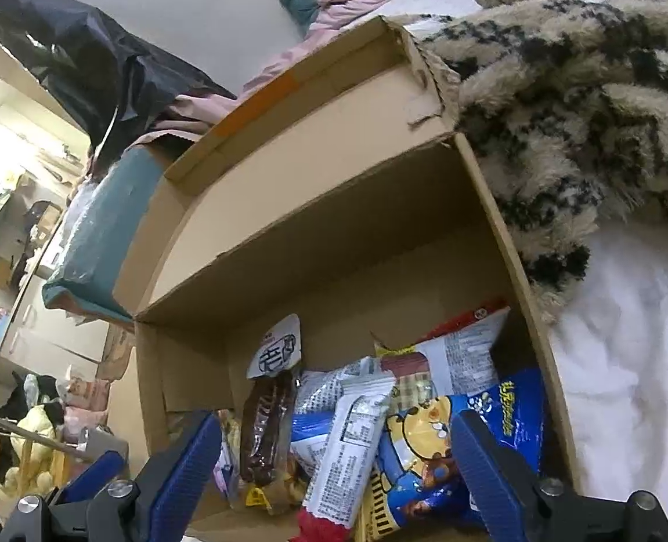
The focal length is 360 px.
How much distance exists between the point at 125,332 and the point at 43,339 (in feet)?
2.134

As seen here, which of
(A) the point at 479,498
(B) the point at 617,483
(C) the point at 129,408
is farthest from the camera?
(C) the point at 129,408

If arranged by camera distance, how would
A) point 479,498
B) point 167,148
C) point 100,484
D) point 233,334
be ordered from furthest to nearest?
1. point 167,148
2. point 233,334
3. point 100,484
4. point 479,498

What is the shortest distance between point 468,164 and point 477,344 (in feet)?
0.310

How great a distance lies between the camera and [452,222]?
23.5 cm

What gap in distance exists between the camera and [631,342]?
0.526 ft

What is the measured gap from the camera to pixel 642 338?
6.09 inches

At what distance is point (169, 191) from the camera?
0.370 metres

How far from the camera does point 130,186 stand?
66.4 cm

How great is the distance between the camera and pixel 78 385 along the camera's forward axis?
1.788m

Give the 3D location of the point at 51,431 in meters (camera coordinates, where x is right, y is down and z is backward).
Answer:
(-1.667, 0.861, -1.444)

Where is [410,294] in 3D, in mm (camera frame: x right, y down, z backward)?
(55, 16, -255)

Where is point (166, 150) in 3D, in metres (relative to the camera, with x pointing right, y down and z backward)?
(-0.418, -0.318, -0.802)

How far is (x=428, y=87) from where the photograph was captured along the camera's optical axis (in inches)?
7.32

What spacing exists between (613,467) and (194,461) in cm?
21.5

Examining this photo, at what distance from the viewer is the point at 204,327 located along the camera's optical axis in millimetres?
319

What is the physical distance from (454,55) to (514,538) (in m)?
0.281

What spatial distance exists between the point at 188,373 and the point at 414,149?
0.858 ft

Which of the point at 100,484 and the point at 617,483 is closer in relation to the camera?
the point at 617,483

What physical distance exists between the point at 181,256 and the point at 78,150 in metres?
3.371

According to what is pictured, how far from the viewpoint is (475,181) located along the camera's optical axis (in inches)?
5.70

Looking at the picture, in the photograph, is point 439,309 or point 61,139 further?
point 61,139

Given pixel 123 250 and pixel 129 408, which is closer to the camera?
pixel 123 250
